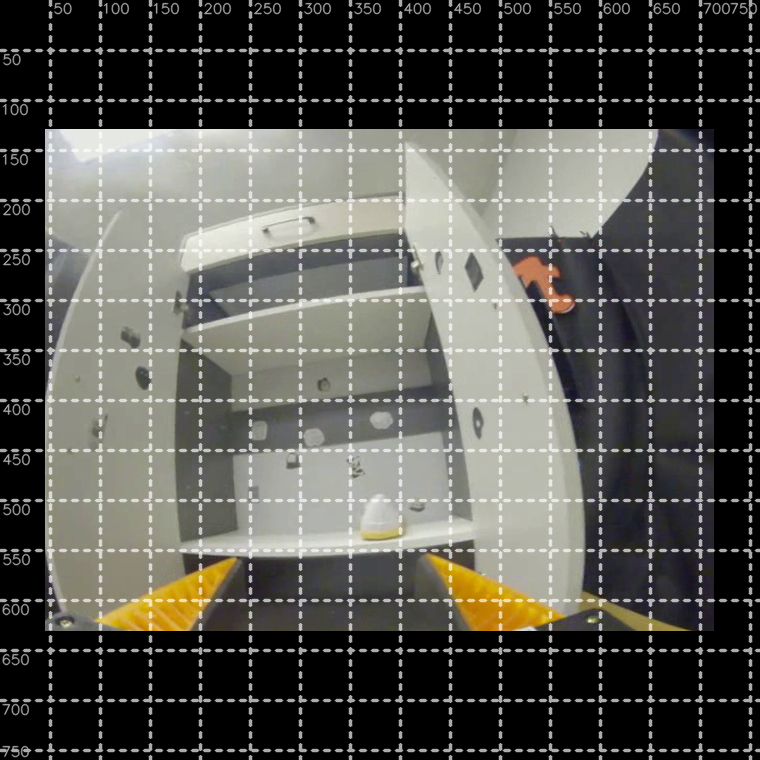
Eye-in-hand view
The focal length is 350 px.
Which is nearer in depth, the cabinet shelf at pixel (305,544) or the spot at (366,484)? the cabinet shelf at pixel (305,544)
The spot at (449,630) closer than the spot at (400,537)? yes
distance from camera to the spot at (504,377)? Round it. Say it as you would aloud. thirty centimetres
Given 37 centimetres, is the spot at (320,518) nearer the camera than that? no
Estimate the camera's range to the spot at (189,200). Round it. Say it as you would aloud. one hundred forty-nine centimetres
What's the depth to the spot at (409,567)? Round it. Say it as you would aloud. sixty-one centimetres
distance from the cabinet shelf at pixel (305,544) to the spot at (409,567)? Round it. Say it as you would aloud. thirty centimetres
